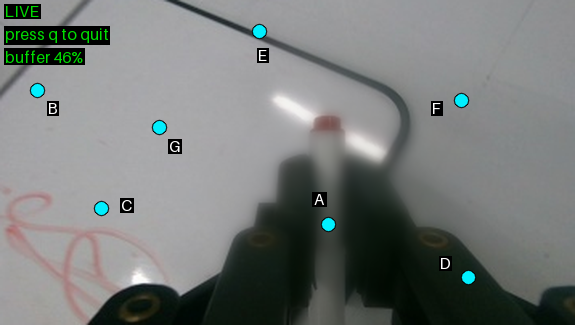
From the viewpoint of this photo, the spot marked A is 9.6 cm away.
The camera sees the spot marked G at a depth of 16.3 cm.
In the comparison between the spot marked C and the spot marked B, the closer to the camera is the spot marked C.
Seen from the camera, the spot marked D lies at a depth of 5.9 cm.
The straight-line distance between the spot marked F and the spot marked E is 10.0 cm.
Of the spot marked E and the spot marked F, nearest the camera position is the spot marked F.
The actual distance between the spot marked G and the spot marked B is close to 8.7 cm.
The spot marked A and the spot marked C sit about 10.9 cm from each other.
